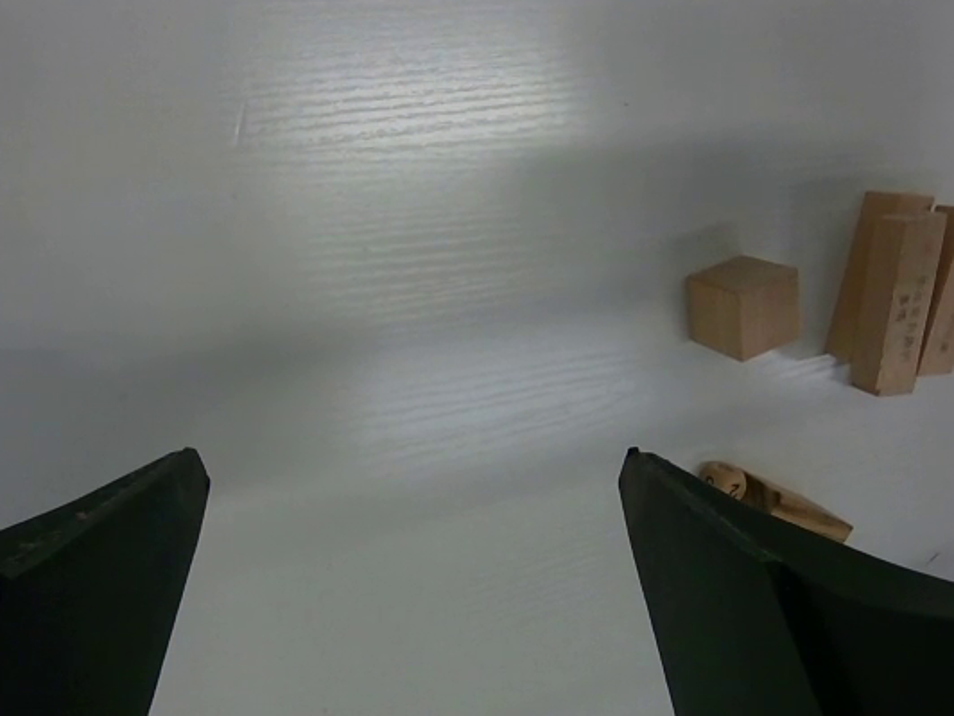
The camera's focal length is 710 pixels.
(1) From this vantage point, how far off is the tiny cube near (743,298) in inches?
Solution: 10.3
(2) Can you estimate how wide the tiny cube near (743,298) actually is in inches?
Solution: 1.6
